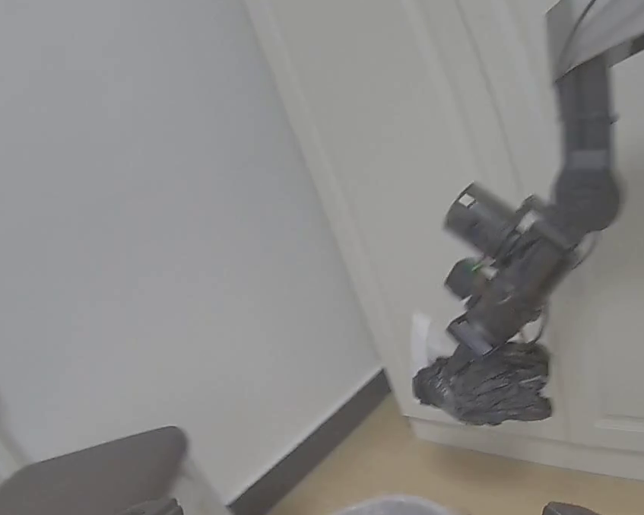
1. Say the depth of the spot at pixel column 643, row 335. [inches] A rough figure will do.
roughly 17 in
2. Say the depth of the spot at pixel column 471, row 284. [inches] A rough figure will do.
roughly 16 in
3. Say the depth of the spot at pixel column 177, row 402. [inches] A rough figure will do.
roughly 29 in
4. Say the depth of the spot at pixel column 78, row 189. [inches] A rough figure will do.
roughly 27 in
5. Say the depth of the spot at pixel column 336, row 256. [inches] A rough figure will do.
roughly 42 in
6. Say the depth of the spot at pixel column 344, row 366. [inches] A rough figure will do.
roughly 41 in
